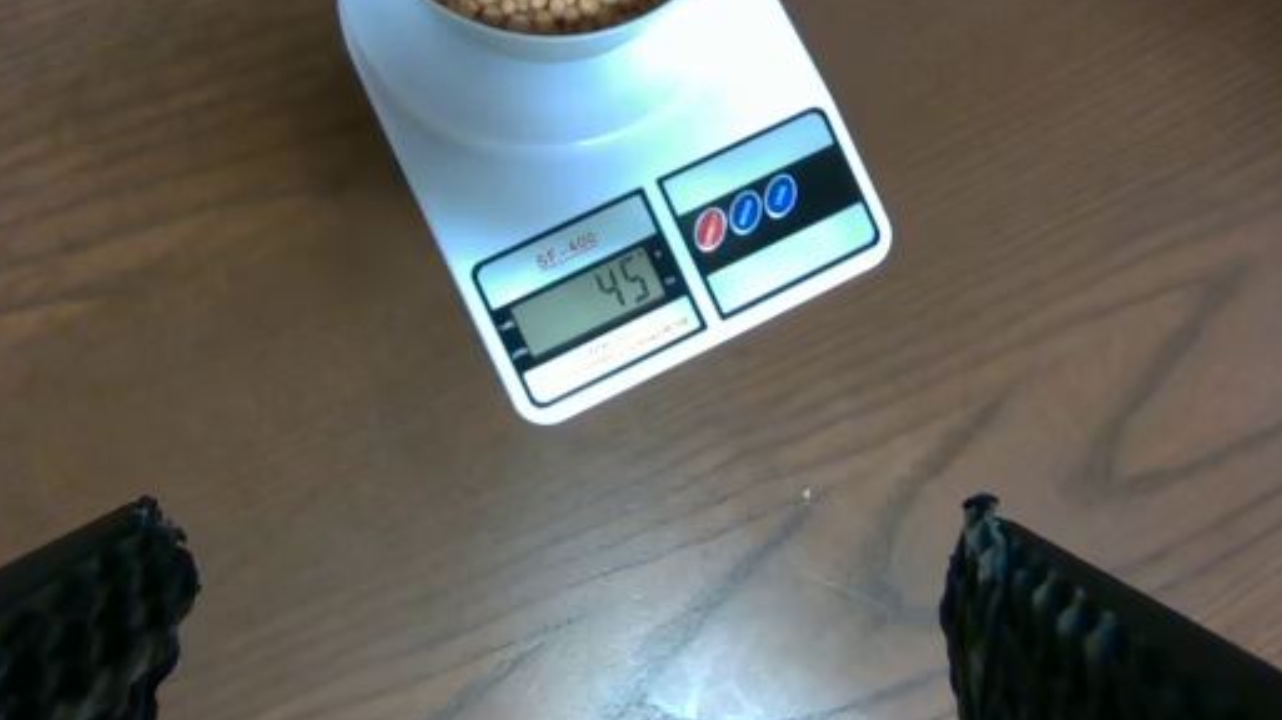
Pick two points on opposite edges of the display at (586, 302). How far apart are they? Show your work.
Physical span ≈ 5.1 cm
Edge pixels: (522, 332), (654, 271)
Span in pixels = √((654 − 522)² + (332 − 271)²) = 145 px
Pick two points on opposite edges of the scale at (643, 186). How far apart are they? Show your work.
Physical span ≈ 15.0 cm
Edge pixels: (410, 183), (780, 8)
Span in pixels = √((780 − 410)² + (183 − 8)²) = 409 px
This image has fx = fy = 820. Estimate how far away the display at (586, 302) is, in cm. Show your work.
Distance from the camera = focal length × physical span / span in pixels = 820 × 5.1 / 145 = 28.8 cm
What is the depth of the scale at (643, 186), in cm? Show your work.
Distance from the camera = focal length × physical span / span in pixels = 820 × 15.0 / 409 = 30.1 cm
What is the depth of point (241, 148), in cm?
30.6
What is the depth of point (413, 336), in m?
0.298
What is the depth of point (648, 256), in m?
0.288
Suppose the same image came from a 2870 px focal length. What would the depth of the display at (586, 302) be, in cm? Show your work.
Distance from the camera = focal length × physical span / span in pixels = 2870 × 5.1 / 145 = 100.9 cm
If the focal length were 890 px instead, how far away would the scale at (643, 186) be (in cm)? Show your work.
Distance from the camera = focal length × physical span / span in pixels = 890 × 15.0 / 409 = 32.6 cm
